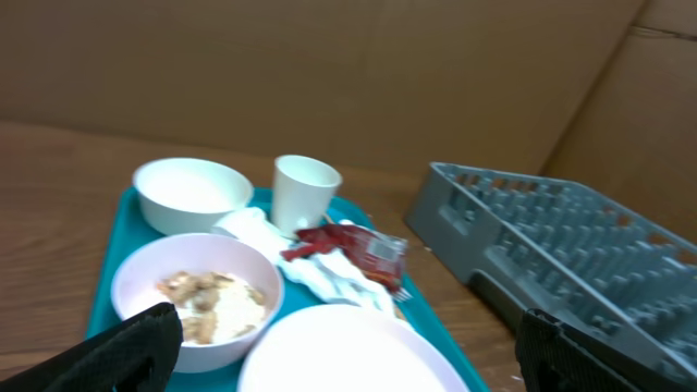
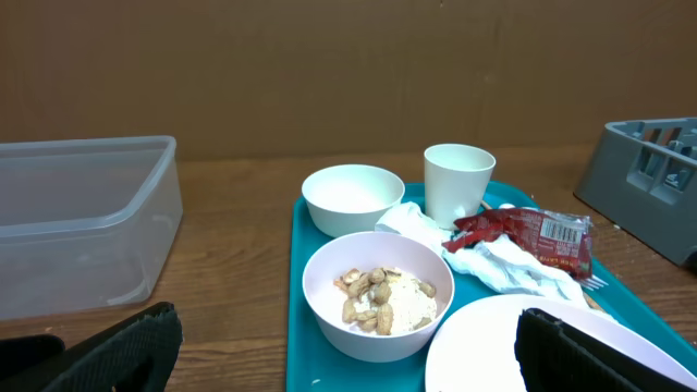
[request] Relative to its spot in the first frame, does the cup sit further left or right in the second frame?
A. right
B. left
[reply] A. right
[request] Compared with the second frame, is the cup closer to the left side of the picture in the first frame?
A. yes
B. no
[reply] A. yes
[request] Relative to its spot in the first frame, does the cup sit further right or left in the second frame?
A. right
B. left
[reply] A. right
